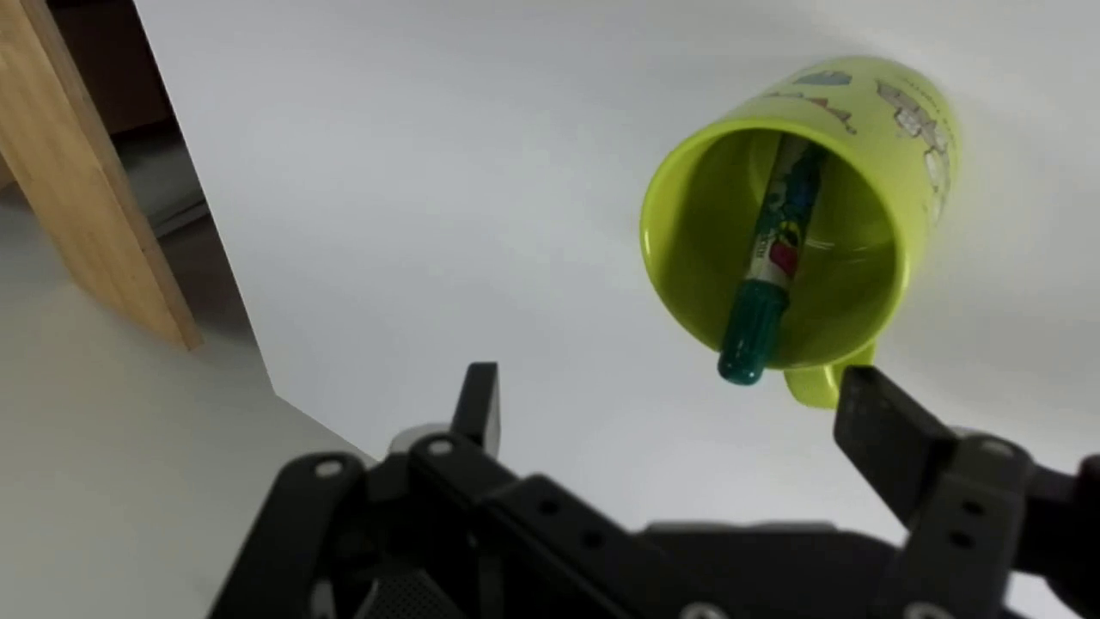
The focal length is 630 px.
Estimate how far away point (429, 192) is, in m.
0.434
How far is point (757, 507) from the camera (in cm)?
39.6
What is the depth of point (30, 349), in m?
1.236
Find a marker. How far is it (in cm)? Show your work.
Pixel: (761, 299)
Opposite edges: (750, 255), (795, 268)
Span in pixels = √((795 − 750)² + (268 − 255)²) = 47 px
Real span ≈ 1.6 cm
Distance from the camera = focal length × real span / span in pixels = 630 × 1.6 / 47 = 21.4 cm
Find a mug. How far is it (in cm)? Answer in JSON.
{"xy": [857, 104], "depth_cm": 19.8}
